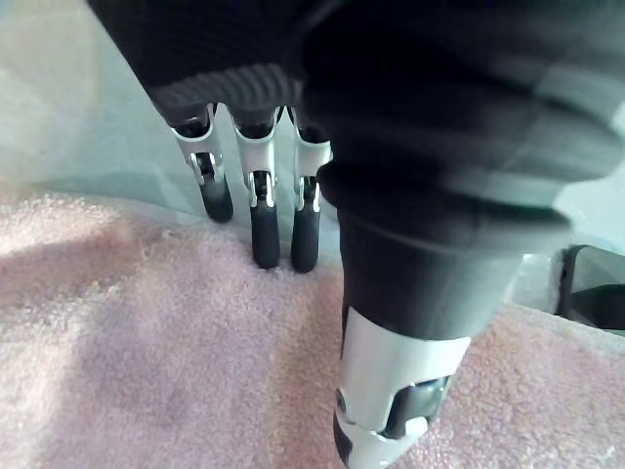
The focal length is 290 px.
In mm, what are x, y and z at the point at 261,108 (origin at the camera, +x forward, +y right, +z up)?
(92, -18, 41)

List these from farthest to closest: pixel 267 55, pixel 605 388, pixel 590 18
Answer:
pixel 605 388, pixel 267 55, pixel 590 18

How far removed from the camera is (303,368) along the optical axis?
137mm

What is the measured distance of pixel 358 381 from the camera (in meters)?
0.081

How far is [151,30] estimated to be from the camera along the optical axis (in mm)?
64

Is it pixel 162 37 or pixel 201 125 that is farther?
pixel 201 125

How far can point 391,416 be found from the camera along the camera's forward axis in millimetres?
79

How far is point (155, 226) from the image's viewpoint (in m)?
0.156

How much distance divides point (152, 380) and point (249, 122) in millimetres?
111

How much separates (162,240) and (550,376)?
18.9 cm

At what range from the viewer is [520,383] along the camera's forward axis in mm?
113

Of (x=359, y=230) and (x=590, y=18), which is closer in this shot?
(x=590, y=18)

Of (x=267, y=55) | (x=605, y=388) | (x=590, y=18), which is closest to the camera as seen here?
(x=590, y=18)

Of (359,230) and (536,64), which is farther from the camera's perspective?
(359,230)

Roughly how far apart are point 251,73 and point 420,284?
62 millimetres

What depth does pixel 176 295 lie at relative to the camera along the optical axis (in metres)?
0.150

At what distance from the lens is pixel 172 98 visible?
88 mm

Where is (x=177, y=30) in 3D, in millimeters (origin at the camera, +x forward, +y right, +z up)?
(64, -30, 45)

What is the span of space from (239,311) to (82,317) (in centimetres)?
7.0

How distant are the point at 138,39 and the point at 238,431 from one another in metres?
0.130

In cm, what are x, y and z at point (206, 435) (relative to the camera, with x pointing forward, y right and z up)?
(11.5, -4.4, -7.5)

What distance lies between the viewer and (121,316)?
140 mm
